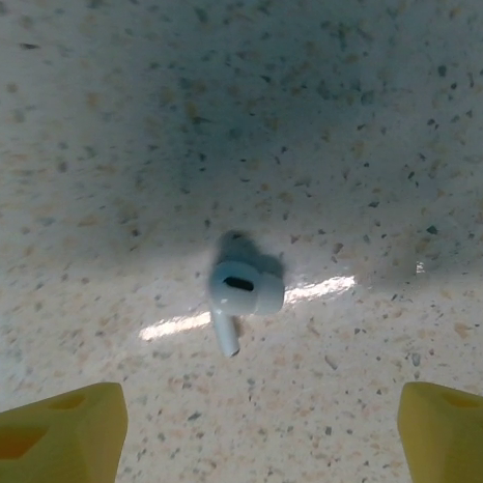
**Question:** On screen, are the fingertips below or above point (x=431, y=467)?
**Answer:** above

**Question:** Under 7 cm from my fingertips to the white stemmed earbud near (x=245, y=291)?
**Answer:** yes

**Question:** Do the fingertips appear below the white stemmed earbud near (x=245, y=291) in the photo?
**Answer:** yes

